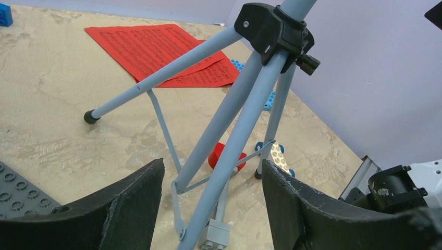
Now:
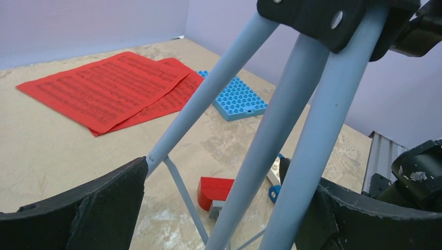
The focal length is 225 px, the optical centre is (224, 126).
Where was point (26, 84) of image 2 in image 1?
[92, 29]
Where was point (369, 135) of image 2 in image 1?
[362, 158]
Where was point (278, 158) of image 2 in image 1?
[278, 147]
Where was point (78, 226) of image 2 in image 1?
on the gripper
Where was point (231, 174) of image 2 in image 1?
hidden
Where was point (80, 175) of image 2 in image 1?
[124, 112]
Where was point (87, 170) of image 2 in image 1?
[130, 110]
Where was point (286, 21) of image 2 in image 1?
moved
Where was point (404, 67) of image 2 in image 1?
[409, 107]
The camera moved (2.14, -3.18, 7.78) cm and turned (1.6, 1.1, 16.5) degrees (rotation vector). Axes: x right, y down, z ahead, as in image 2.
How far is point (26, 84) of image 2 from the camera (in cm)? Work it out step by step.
Same point in image 1: (92, 29)
Lens distortion: small
Corrected for the turn = (92, 29) rotated by (-1.6, -1.1, -16.5) degrees = (66, 77)
Parallax in x = 66 - 26 = 40 px
Pixels from centre = 66 - 224 = -158 px
Depth = (focal length * move right - pixels from centre * move ahead) / parallax = (225 * 2.14 - (-158) * 7.78) / 40 = (481.5 - (-1229.24)) / 40 = 1710.74 / 40 = 42.8 cm
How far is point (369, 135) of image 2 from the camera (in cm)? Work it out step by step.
Same point in image 1: (362, 158)
Lens distortion: small
Corrected for the turn = (362, 158) rotated by (-1.6, -1.1, -16.5) degrees = (361, 124)
Parallax in y = 124 - 135 = -11 px
Pixels from centre = 124 - 126 = -2 px
Depth = (focal length * move down - pixels from centre * move ahead) / parallax = (225 * (-3.18) - (-2) * 7.78) / (-11) = (-715.5 - (-15.56)) / (-11) = -699.94 / (-11) = 63.6 cm
